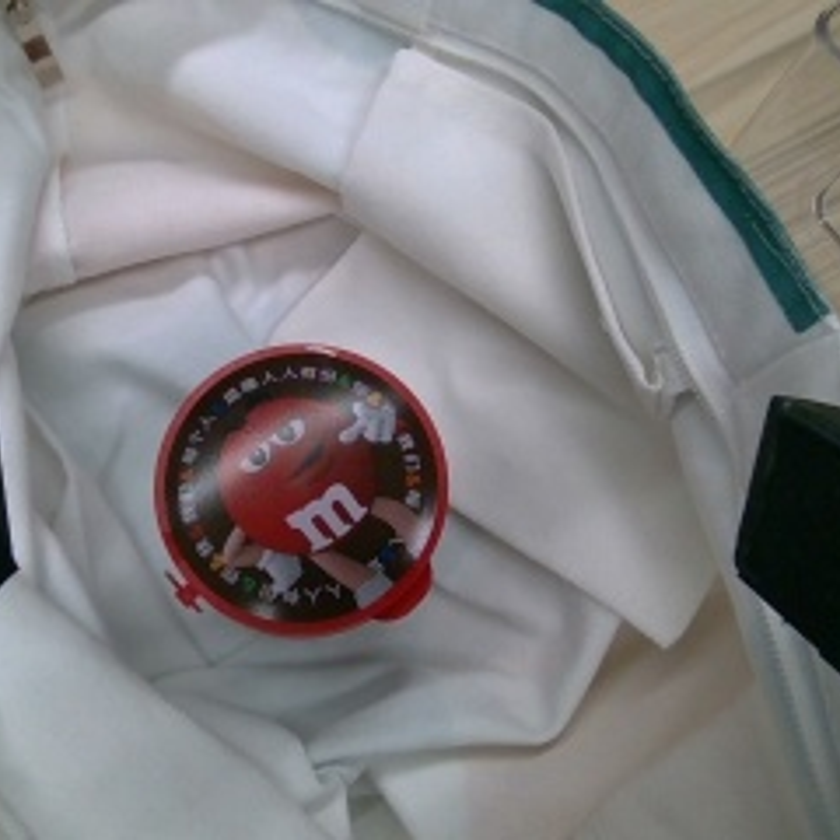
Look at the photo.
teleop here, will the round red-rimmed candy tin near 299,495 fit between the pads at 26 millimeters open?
Nope.
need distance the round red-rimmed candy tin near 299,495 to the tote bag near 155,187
135 millimeters.
